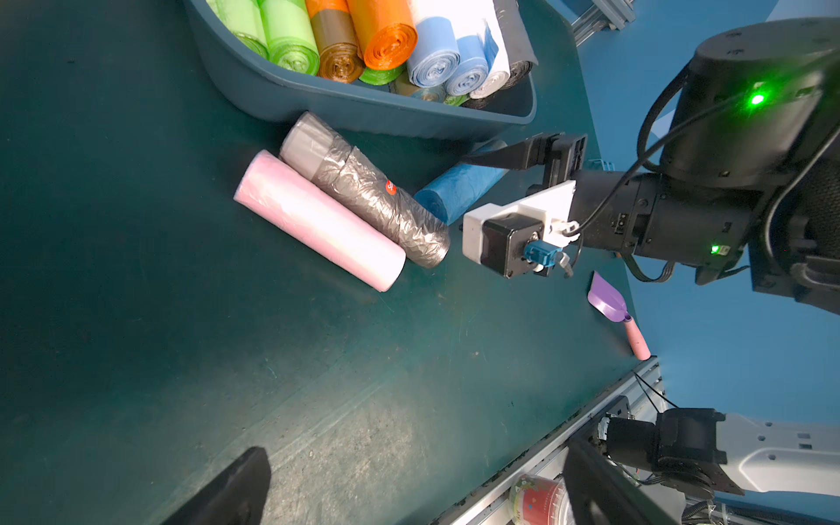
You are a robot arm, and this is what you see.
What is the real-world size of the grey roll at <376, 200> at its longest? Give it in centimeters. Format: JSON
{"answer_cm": 15.2}
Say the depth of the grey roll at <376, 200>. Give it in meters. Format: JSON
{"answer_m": 0.234}
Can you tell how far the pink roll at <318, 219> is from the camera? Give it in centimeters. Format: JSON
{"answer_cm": 20.9}
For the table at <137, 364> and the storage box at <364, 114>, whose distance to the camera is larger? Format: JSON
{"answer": "storage box"}
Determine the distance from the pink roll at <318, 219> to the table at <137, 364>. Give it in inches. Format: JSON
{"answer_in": 5.2}
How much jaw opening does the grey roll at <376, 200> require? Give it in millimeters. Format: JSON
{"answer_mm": 39}
